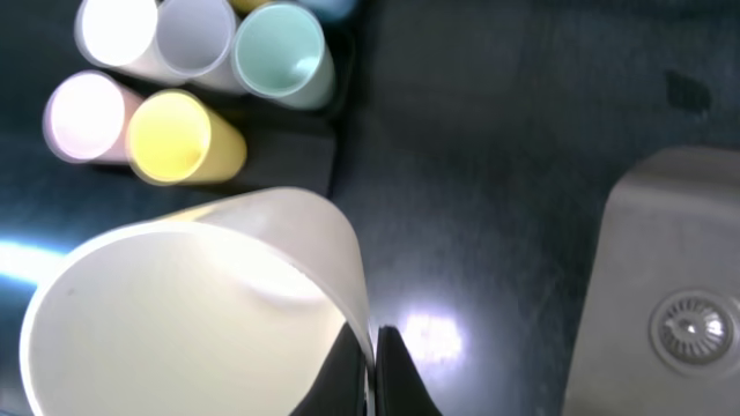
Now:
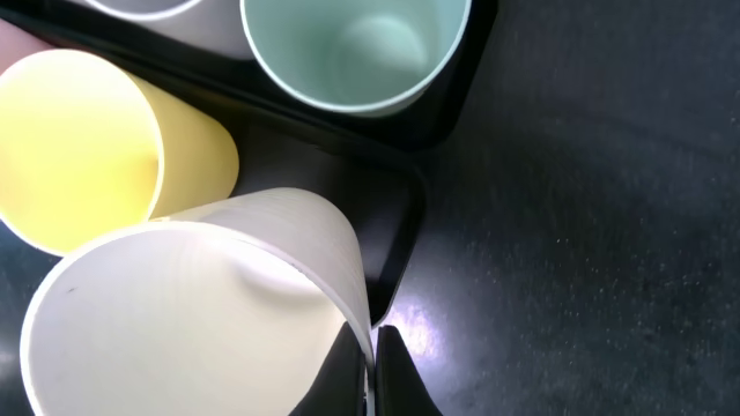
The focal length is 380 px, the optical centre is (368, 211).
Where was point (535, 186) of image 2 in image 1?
[400, 131]
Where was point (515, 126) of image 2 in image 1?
[382, 101]
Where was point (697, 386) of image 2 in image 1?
[516, 228]
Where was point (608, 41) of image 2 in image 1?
[421, 47]
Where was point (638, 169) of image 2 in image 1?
[454, 110]
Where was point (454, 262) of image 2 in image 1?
[365, 183]
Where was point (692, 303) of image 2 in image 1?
[501, 179]
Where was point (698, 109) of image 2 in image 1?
[477, 73]
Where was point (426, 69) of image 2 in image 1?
[328, 80]
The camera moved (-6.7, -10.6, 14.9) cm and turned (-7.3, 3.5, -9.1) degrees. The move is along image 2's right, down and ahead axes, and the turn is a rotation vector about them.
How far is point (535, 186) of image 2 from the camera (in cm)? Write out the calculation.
Same point in image 1: (400, 131)
Lens distortion: small
Without the rotation = (400, 131) rotated by (7.3, -3.5, 9.1) degrees = (394, 84)
Shift in x = 394 - 535 = -141 px
Pixels from centre = 394 - 368 = 26 px
Depth = (focal length * move right - pixels from centre * move ahead) / shift = (380 * (-6.7) - 26 * 14.9) / (-141) = (-2546 - 387.4) / (-141) = -2933.4 / (-141) = 20.8 cm
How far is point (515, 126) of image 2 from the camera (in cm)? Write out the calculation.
Same point in image 1: (382, 101)
Lens distortion: small
Without the rotation = (382, 101) rotated by (7.3, -3.5, 9.1) degrees = (381, 49)
Shift in x = 381 - 515 = -134 px
Pixels from centre = 381 - 368 = 13 px
Depth = (focal length * move right - pixels from centre * move ahead) / shift = (380 * (-6.7) - 13 * 14.9) / (-134) = (-2546 - 193.7) / (-134) = -2739.7 / (-134) = 20.4 cm
